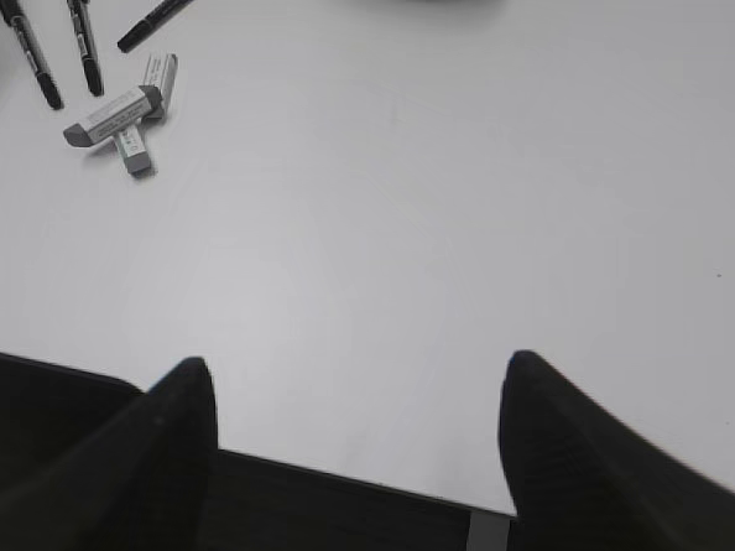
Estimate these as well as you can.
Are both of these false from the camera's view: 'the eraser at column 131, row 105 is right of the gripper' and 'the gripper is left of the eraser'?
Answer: Yes.
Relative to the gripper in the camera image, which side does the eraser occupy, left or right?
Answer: Left.
